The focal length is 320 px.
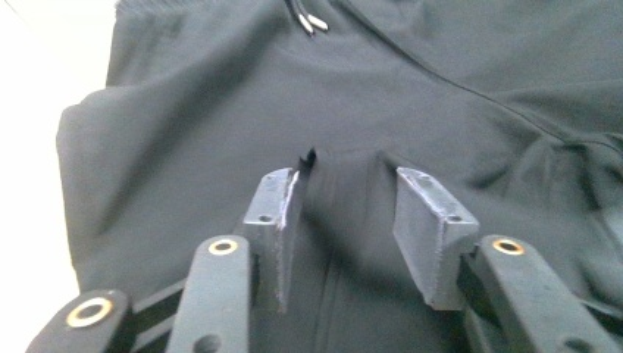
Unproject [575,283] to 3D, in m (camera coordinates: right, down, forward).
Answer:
(0.129, 0.052, 0.155)

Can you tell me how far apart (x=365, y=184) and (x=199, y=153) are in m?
0.11

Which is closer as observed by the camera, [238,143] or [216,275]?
[216,275]

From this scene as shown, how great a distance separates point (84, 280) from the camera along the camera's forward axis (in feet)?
0.56

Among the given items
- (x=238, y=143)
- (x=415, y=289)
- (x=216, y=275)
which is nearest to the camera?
(x=216, y=275)

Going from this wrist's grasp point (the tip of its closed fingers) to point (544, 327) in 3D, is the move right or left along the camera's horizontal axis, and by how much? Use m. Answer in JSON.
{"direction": "right", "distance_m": 0.026}

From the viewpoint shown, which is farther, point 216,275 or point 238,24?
point 238,24

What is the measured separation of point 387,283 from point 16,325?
190 mm

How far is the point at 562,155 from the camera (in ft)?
0.64

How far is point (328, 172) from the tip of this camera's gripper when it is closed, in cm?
8.1

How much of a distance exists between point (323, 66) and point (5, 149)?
9.30 inches

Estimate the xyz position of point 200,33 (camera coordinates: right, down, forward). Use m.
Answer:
(-0.094, -0.121, 0.267)

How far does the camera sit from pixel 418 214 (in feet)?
0.29

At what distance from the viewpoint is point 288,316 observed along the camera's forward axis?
15.4 cm

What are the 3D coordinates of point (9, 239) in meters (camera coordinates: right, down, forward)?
(-0.180, 0.037, 0.188)

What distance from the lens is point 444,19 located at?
27.3 centimetres

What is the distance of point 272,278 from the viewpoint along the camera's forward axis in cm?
7.5

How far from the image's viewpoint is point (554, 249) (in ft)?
0.54

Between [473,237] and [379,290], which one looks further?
[379,290]

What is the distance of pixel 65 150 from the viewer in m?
0.21

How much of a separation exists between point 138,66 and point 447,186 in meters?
0.25

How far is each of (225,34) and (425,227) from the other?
0.24m

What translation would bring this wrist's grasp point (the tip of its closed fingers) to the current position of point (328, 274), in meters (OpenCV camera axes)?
(-0.001, 0.043, 0.053)

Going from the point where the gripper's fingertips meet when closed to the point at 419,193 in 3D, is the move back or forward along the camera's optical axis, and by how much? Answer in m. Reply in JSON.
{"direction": "back", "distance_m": 0.025}

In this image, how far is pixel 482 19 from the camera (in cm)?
27.3

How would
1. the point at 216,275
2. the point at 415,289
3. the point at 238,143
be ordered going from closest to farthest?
the point at 216,275 < the point at 415,289 < the point at 238,143
